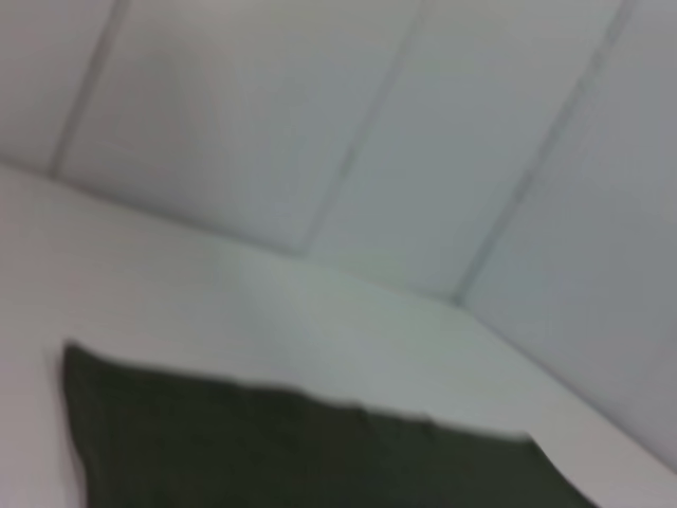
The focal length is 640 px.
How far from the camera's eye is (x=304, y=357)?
2.170 ft

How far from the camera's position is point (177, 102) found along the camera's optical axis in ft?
2.799

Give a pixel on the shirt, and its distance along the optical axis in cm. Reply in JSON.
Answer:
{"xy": [318, 454], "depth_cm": 49.6}

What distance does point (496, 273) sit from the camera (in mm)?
1211

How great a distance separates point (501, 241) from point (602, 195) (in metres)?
0.202

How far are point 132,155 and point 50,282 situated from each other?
1.113ft

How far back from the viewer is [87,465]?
1.209 ft

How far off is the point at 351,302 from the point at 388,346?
0.408ft

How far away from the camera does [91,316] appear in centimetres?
53.7

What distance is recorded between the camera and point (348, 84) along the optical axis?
946 mm

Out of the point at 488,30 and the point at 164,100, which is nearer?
the point at 164,100

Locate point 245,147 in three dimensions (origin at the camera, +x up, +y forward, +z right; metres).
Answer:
(0.158, 0.918, -0.122)

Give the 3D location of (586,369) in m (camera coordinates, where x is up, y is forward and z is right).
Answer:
(-0.177, 1.031, 0.404)

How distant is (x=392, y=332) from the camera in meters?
0.882

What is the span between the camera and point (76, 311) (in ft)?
1.749

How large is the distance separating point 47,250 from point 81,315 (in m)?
0.122

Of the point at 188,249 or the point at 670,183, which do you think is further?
the point at 670,183

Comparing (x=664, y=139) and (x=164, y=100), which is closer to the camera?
(x=164, y=100)
